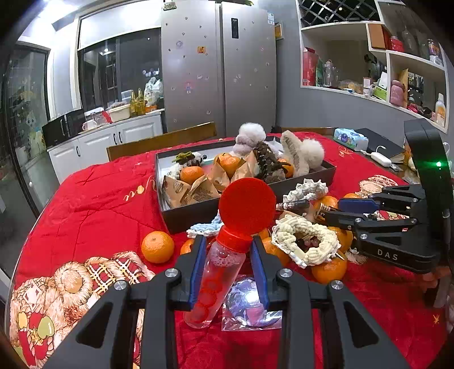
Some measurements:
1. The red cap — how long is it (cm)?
I make the red cap about 4.7 cm.
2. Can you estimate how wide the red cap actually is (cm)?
That'd be about 3.4 cm.
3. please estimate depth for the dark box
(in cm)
It's about 20.5 cm away.
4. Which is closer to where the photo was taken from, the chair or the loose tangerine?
The loose tangerine is in front.
